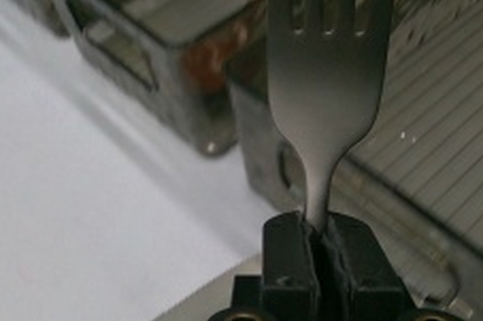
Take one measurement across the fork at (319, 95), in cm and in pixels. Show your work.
Actual span ≈ 2.3 cm
Endpoints: (269, 94), (380, 97)
Span in the image = √((380 − 269)² + (97 − 94)²) = 111 px
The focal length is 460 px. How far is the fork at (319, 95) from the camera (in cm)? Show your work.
Distance = focal length × actual span ÷ span in the image = 460 × 2.3 ÷ 111 = 9.5 cm
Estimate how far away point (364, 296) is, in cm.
7.4
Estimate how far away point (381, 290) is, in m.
0.074
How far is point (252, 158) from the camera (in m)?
0.214
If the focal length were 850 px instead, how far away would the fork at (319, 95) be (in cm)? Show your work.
Distance = focal length × actual span ÷ span in the image = 850 × 2.3 ÷ 111 = 17.6 cm
